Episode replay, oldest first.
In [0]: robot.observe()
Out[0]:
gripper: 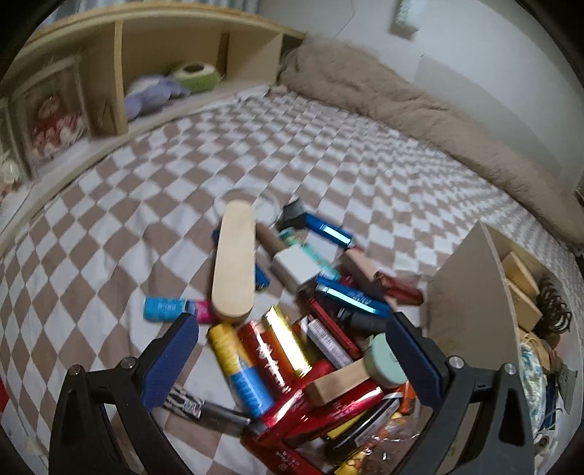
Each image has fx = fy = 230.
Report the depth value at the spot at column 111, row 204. 21.7 cm.
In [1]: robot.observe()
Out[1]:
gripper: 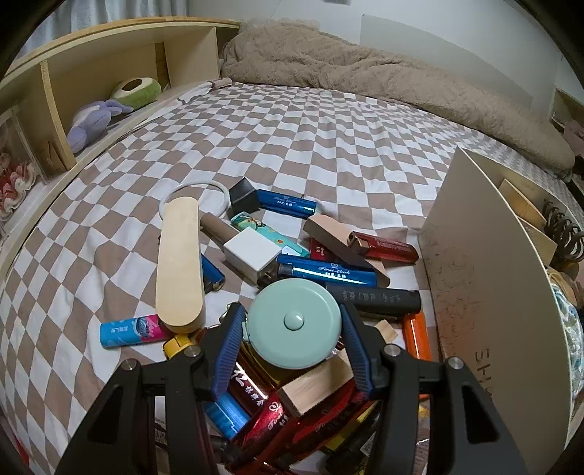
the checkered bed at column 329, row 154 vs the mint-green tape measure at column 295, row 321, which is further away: The checkered bed.
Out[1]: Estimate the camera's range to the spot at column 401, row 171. 31.3 cm.
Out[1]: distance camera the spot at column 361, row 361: 7.5 cm.
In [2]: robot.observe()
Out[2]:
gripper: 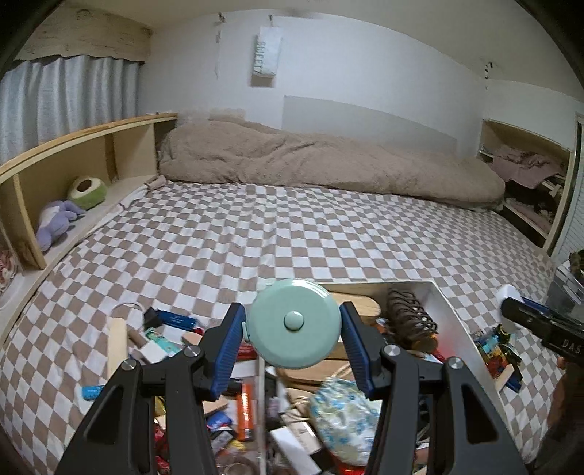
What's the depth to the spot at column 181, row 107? 96.4 cm.
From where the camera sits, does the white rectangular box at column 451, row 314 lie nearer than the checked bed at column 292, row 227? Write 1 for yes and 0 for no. 1
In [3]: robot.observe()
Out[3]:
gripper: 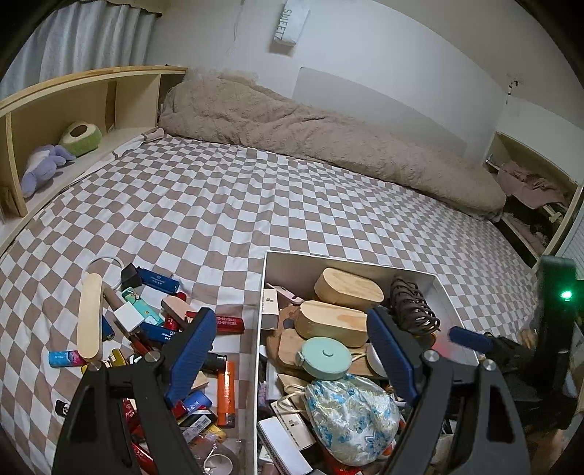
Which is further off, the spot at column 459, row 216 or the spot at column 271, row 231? The spot at column 459, row 216.
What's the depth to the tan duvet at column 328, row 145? 85.4 cm.
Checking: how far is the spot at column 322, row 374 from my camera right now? 17.1 cm.
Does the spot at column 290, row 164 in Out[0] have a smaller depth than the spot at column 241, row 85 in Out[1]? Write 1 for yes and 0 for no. 1
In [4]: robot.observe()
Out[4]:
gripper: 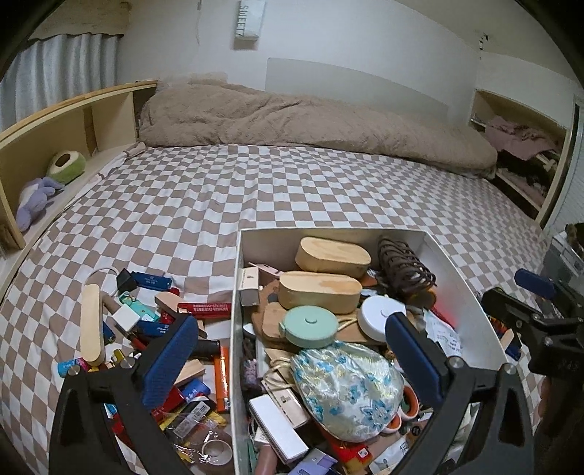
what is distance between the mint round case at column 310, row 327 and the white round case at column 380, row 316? 7.4 cm.
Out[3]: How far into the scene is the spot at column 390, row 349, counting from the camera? 8.3 cm.
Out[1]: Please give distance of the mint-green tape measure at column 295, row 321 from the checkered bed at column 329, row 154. 30.1 cm.
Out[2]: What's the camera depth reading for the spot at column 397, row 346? 7.5 cm.
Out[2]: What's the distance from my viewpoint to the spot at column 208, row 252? 50.8 cm.
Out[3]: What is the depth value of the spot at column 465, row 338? 16.9 cm.
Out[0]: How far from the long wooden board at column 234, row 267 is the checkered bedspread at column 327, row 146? 38.3 cm.
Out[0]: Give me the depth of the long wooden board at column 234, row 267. 18.3 cm.
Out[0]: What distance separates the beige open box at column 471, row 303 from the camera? 15.1 cm.
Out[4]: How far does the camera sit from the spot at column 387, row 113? 84.9 cm.
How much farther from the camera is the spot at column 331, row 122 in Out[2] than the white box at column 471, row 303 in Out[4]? 86.4 cm.
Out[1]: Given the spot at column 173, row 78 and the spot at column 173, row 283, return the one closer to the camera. The spot at column 173, row 283.
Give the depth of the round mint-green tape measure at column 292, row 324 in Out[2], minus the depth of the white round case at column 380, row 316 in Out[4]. -10.0 cm.
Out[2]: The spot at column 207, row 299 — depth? 39.6 cm.
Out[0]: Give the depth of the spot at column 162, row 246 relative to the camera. 20.0 cm.
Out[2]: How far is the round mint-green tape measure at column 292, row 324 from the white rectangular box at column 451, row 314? 27.7 cm.
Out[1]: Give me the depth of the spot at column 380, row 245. 18.2 cm.
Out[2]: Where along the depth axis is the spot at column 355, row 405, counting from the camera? 16.7 cm.
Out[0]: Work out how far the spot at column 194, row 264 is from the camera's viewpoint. 19.9 cm.
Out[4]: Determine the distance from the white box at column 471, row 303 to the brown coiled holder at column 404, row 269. 10.5 cm.
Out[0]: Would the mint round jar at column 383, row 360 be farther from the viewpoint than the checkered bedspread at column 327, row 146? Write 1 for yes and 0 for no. 0
